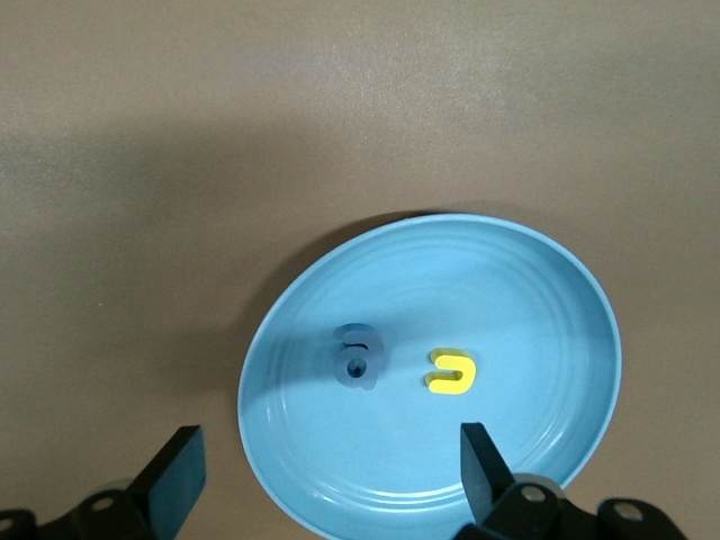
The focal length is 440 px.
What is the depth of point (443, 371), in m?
0.236
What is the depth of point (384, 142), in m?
0.201
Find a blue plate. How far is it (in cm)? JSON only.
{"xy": [529, 303], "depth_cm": 22.8}
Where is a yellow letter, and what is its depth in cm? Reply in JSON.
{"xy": [453, 372], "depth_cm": 23.6}
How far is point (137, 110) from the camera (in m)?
0.186
